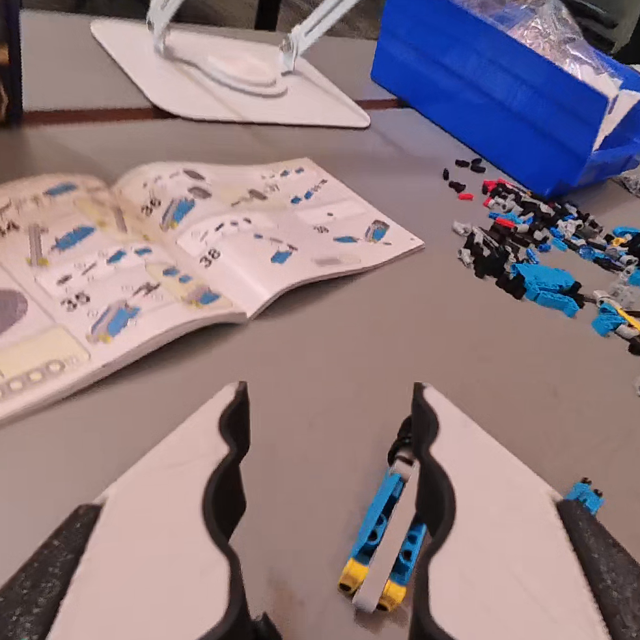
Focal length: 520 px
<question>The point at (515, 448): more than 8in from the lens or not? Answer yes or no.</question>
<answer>Yes</answer>
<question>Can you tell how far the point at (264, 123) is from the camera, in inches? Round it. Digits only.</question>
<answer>20</answer>
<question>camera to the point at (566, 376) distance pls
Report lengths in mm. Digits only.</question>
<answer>344</answer>
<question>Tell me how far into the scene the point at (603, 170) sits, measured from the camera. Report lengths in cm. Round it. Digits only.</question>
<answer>59</answer>
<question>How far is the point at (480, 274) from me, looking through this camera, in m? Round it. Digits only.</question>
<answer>0.41</answer>
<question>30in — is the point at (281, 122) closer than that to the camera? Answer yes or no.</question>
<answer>Yes</answer>
